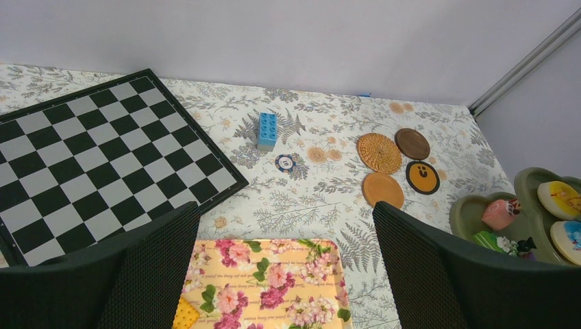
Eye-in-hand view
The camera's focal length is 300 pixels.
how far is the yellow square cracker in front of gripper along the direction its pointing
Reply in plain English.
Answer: 0.8 inches ahead.
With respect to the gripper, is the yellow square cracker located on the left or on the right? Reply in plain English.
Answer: Left, I think.
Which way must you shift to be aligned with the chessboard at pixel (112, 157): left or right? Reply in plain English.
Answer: Should be left.
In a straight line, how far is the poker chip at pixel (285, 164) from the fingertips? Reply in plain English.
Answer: Around 16.6 inches, I'd say.
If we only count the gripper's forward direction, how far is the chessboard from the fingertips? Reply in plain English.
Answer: 9.0 inches more.
